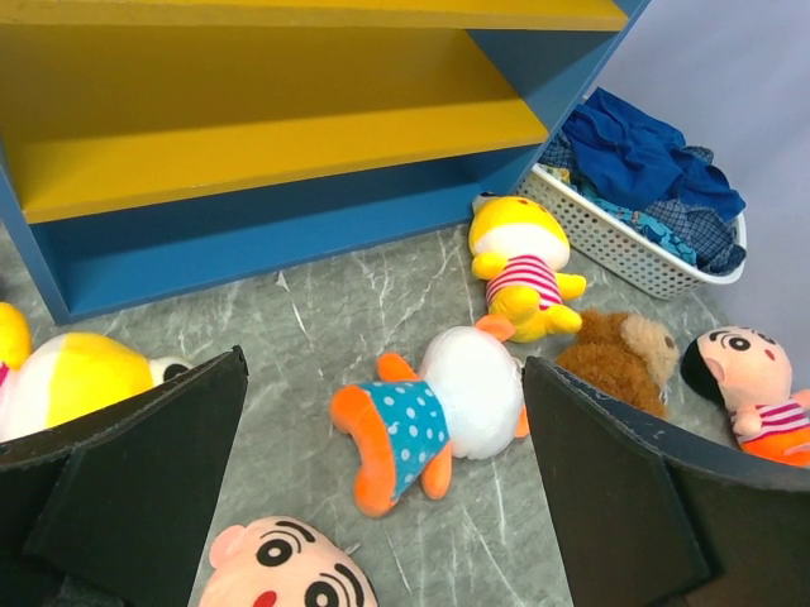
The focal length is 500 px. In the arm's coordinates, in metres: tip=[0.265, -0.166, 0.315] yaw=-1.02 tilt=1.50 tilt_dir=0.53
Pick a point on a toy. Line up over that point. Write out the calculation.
Toy: pixel (519, 243)
Going straight down, the gripper lands at: (279, 522)
Gap right in the image ≈ 0.212 m
Gap up in the image ≈ 0.302 m
Image right, in the arm's axes = (cos(yaw), sin(yaw)) = (cos(-1.02), sin(-1.02)) = (0.523, -0.852)
Image up, in the arm's axes = (-sin(yaw), cos(yaw)) = (0.852, 0.523)
Move = gap right × image right + gap up × image up = 0.212 × (0.523, -0.852) + 0.302 × (0.852, 0.523) = (0.368, -0.023) m
New position = tip + move = (0.265, -0.166) + (0.368, -0.023) = (0.633, -0.189) m
Length of the move = √(0.368² + (-0.023)²) = 0.369 m
Lined up already (within 0.02 m)? 0.369 ≥ 0.02, so no
